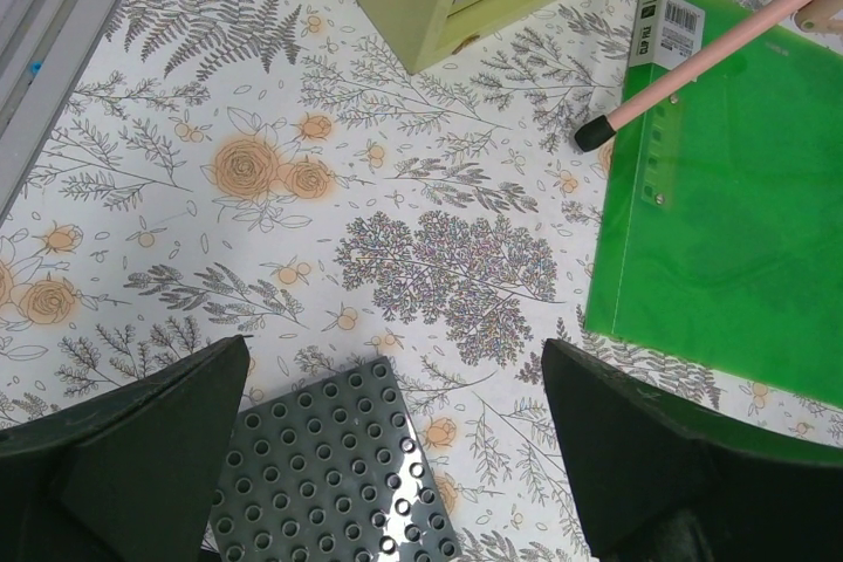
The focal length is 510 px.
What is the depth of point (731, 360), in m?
0.37
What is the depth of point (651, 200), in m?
0.38
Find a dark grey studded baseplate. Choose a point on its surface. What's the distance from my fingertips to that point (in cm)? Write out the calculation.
Where the fingertips would meet: pixel (393, 350), depth ≈ 14.9 cm
Dark grey studded baseplate: pixel (327, 497), depth ≈ 29.3 cm
Ahead = object depth - fingertip depth = 29.3 - 14.9 = 14.4 cm
Right of the fingertips ≈ -4.1 cm
Down from the fingertips ≈ 10.4 cm
Straight-line distance = sqrt(ahead^2 + right^2 + down^2) = sqrt(14.4^2 + (-4.1)^2 + 10.4^2) = 18.2 cm
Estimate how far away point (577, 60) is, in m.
0.40
